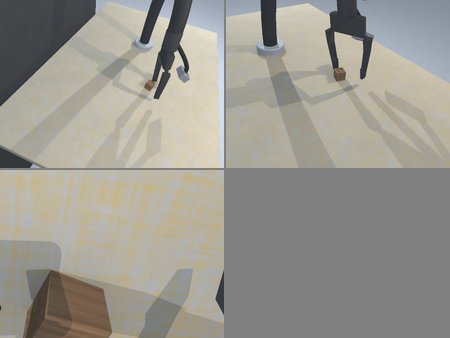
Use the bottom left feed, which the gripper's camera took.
(1) Estimate how far from the lens the cube at (67, 310) is.
Solution: 94 mm
(2) the depth at pixel (89, 218)?
Solution: 100 mm
(3) ok so pixel (152, 321) and pixel (86, 258), which one is further away from the camera in this shot
Solution: pixel (152, 321)
(4) Give me the direct distance from the cube at (67, 310) to pixel (12, 211).
Solution: 42 mm
(5) Kindly provide the distance between pixel (12, 317) and pixel (118, 199).
Solution: 75 mm
(6) Has pixel (12, 317) got more than 300 mm of space between it and the camera? Write 1 for yes and 0 for no.
Solution: 0
(7) What's the camera's distance to pixel (199, 207)?
Solution: 105 mm
(8) How far is pixel (152, 321) located from pixel (89, 218)?
Solution: 71 mm
